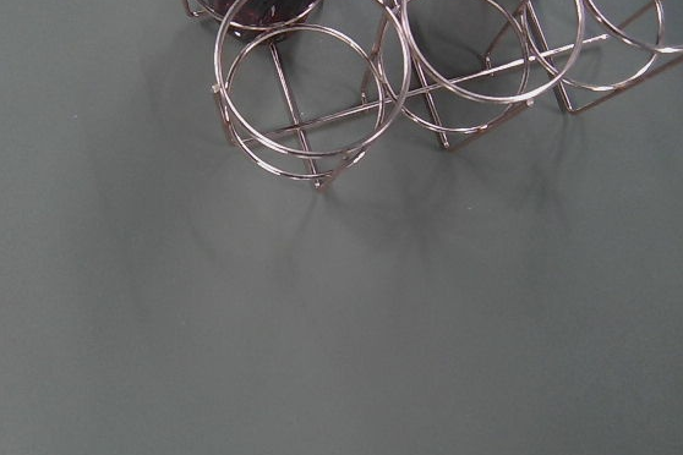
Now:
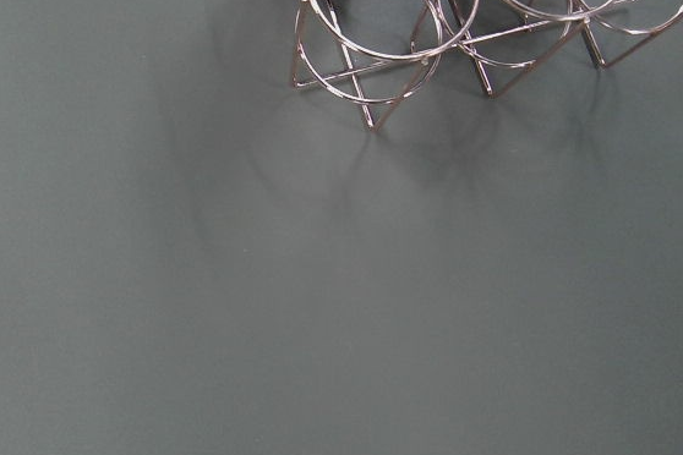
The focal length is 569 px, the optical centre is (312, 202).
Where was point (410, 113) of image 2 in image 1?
[361, 170]
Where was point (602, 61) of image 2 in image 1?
[570, 108]
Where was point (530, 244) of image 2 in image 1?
[486, 308]
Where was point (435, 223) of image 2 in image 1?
[385, 288]
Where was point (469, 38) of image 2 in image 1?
[425, 86]
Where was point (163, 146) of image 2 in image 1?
[96, 212]
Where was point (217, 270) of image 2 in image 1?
[154, 345]
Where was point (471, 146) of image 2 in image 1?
[425, 204]
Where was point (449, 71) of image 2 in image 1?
[403, 122]
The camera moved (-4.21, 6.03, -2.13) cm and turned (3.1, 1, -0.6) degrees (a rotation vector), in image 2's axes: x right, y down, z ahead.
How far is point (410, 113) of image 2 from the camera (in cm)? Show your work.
Match in image 1: (361, 170)
Lens distortion: small
Without the rotation = (361, 170) rotated by (-3.1, -1, 0.6) degrees = (351, 201)
Parallax in y = 201 - 113 = 88 px
Pixels from centre = 201 - 202 = -1 px
Depth = (focal length * move down - pixels from centre * move ahead) / parallax = (569 * 6.03 - (-1) * (-2.13)) / 88 = (3431.07 - 2.13) / 88 = 3428.94 / 88 = 39.0 cm
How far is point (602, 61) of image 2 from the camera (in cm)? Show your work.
Match in image 1: (570, 108)
Lens distortion: small
Without the rotation = (570, 108) rotated by (-3.1, -1, 0.6) degrees = (557, 143)
Parallax in y = 143 - 61 = 82 px
Pixels from centre = 143 - 202 = -59 px
Depth = (focal length * move down - pixels from centre * move ahead) / parallax = (569 * 6.03 - (-59) * (-2.13)) / 82 = (3431.07 - 125.67) / 82 = 3305.4 / 82 = 40.3 cm
